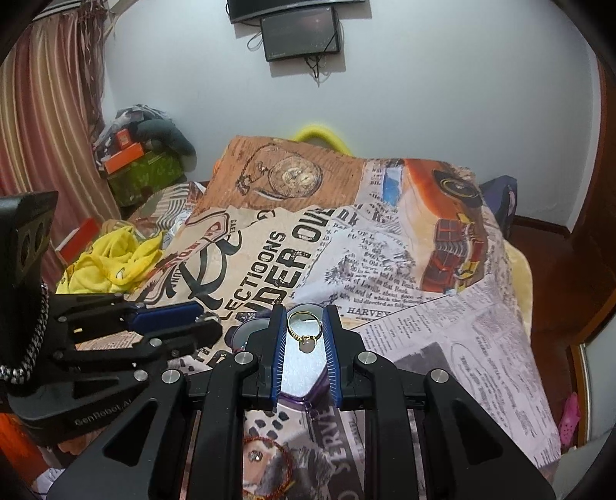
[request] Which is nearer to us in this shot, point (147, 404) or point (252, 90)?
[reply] point (147, 404)
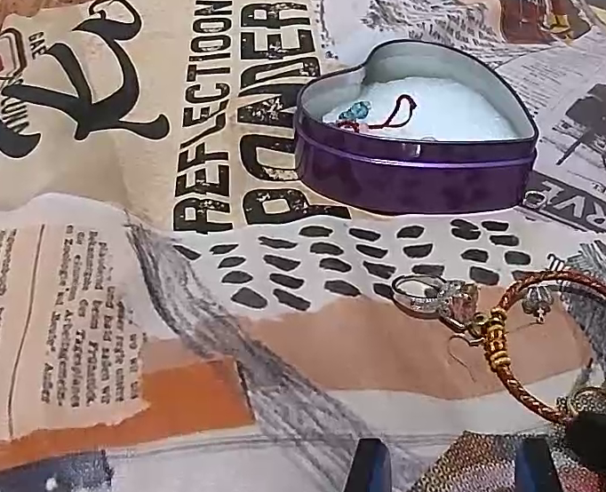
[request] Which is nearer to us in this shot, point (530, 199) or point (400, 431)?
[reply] point (400, 431)
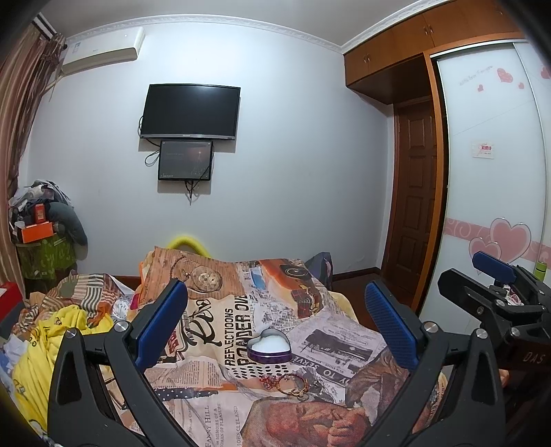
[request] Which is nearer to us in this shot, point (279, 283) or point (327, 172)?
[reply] point (279, 283)
